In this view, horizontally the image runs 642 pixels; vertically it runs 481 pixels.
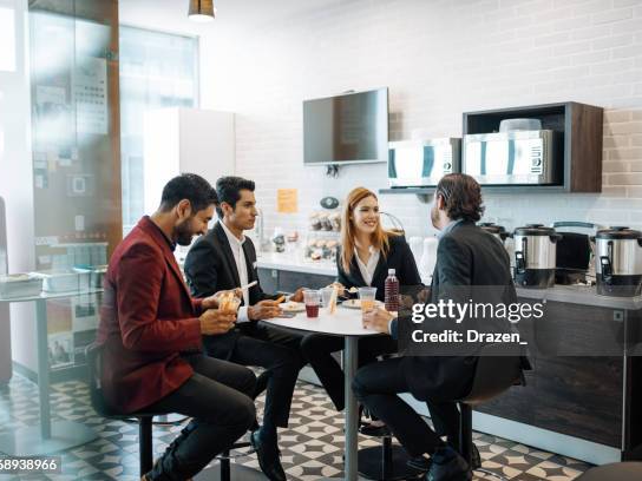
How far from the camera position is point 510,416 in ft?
12.0

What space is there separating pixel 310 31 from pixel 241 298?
322cm

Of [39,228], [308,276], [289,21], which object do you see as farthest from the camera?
[289,21]

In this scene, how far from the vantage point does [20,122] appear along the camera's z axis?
1.52m

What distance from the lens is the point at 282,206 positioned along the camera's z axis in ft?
19.8

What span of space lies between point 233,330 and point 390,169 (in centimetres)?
200

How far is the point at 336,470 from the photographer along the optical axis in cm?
327

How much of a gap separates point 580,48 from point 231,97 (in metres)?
3.58

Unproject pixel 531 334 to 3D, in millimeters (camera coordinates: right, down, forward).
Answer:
(1150, 512, 3554)

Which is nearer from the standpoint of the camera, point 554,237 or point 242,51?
point 554,237

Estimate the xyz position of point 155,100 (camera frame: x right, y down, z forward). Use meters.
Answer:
(-1.64, -1.38, 6.50)

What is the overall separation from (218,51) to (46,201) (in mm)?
5422

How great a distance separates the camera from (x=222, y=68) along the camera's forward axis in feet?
21.7

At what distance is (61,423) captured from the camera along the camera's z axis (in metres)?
1.59

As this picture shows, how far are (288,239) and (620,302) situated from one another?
3195 mm

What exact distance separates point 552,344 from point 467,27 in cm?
232

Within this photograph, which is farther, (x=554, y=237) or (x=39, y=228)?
(x=554, y=237)

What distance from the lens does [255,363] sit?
3.15 m

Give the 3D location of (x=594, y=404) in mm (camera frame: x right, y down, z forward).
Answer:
(1380, 831, 3282)

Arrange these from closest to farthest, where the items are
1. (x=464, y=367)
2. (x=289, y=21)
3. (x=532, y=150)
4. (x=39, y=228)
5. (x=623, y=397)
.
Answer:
(x=39, y=228)
(x=464, y=367)
(x=623, y=397)
(x=532, y=150)
(x=289, y=21)

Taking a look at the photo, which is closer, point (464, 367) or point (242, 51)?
point (464, 367)

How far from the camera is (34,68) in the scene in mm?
1516

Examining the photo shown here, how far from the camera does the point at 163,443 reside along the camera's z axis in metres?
3.66
